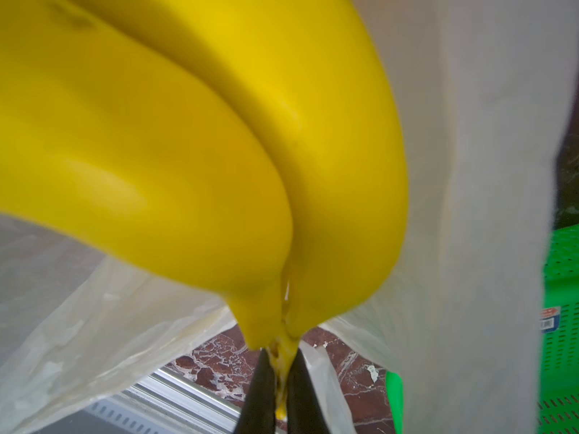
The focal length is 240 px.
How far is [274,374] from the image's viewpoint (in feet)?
0.254

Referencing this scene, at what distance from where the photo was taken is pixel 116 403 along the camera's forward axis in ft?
1.012

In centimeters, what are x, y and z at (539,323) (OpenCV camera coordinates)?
(25.9, 10.3, 26.5)

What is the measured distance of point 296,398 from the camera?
0.223 feet

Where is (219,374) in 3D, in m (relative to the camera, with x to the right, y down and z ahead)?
(-0.087, 0.182, 0.297)

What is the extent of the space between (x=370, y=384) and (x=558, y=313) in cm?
21.2

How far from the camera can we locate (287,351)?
0.268 ft

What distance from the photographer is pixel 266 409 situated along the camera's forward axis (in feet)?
0.211

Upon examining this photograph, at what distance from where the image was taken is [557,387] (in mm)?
299

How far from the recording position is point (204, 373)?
296 millimetres

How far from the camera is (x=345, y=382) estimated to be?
305 millimetres

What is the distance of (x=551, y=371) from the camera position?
0.980ft

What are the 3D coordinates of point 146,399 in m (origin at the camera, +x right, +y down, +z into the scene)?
(-0.189, 0.224, 0.309)

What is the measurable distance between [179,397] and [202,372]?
0.185ft
